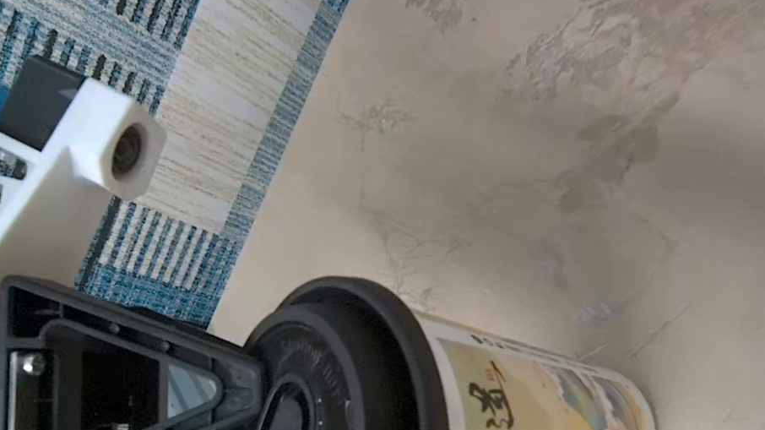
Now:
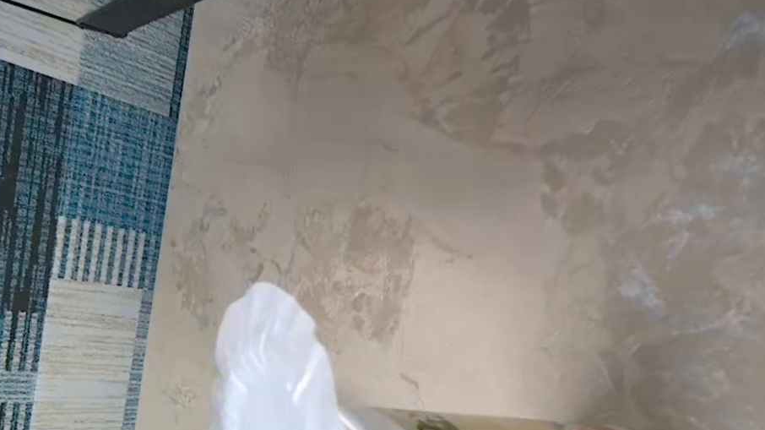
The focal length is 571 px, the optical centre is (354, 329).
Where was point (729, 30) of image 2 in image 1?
out of view
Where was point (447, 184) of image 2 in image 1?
out of view
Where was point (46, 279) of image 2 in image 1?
out of view
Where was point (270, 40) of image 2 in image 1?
out of view
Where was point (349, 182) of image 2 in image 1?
out of view
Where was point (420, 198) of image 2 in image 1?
out of view
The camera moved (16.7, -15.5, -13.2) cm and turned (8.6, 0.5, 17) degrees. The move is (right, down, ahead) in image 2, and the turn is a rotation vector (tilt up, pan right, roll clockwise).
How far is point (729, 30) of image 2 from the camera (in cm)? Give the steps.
Match in image 1: out of view, so can't triangulate
Estimated depth: about 23.6 cm
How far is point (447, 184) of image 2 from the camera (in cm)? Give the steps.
Match in image 1: out of view, so can't triangulate
Estimated depth: about 34.8 cm
